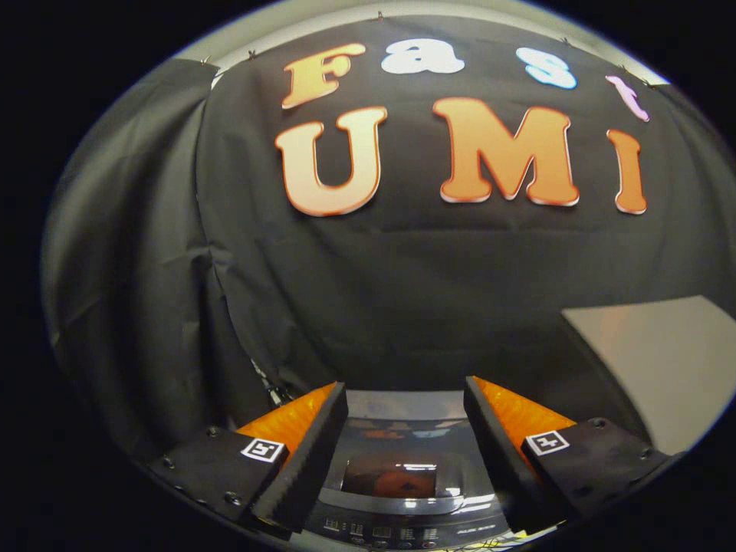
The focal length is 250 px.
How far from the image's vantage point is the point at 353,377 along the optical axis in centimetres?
63.3

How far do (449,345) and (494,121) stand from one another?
1.931 ft

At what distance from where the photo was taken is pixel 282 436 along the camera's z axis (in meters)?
0.08

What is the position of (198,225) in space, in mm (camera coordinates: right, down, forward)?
(-487, -163, 560)

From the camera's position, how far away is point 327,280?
0.56m

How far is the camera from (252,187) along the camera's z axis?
0.54 meters

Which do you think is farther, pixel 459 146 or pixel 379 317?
pixel 379 317

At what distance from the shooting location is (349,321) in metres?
0.58

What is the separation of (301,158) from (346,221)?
20.6cm

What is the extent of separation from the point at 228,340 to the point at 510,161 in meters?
0.86

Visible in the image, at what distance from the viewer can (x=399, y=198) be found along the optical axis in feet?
1.52

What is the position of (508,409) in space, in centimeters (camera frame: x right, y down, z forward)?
(6.7, 7.8, 9.1)

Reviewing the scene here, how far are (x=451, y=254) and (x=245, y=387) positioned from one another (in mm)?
699

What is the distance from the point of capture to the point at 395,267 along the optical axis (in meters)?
0.51

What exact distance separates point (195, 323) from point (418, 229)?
0.58m

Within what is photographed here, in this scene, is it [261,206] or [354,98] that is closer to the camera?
[354,98]

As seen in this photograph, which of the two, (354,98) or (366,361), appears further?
(366,361)

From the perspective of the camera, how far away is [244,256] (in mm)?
596

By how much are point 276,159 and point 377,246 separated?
35.0 cm

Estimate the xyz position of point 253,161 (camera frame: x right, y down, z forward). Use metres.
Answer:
(-0.304, -0.330, 0.513)

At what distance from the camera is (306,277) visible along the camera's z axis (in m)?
0.57
